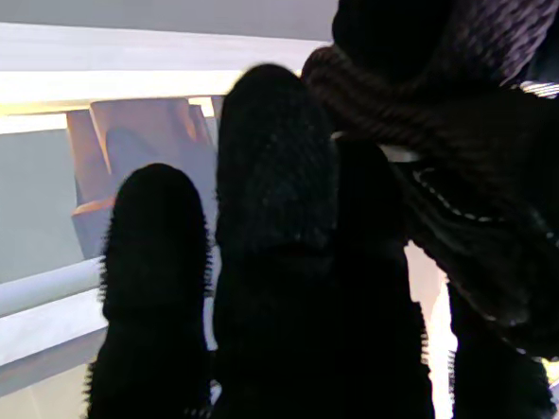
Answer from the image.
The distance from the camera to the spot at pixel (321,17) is 54.5 cm.
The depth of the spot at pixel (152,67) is 41.5 cm.
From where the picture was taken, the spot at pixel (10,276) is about 33.3 cm away.
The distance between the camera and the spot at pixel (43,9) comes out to 37.4 cm.
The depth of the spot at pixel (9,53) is 35.6 cm.
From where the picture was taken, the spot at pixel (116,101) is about 39.3 cm away.
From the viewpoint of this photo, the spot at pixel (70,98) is 37.3 cm away.
